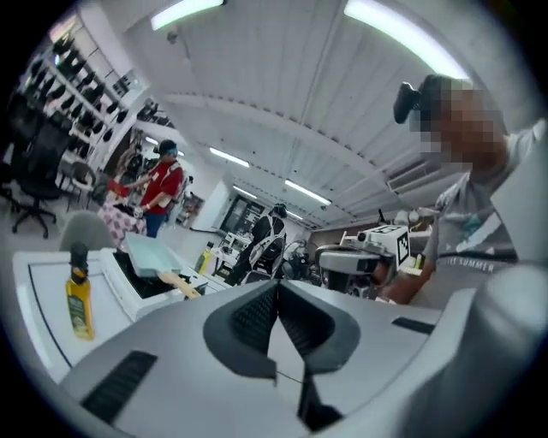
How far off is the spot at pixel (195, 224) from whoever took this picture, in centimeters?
452.8 cm
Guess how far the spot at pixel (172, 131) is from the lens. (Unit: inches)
152.6 in
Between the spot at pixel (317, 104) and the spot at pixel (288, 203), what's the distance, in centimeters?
380.6 cm
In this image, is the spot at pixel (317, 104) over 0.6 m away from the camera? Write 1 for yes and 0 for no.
1
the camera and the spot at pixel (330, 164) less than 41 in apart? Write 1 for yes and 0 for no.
0
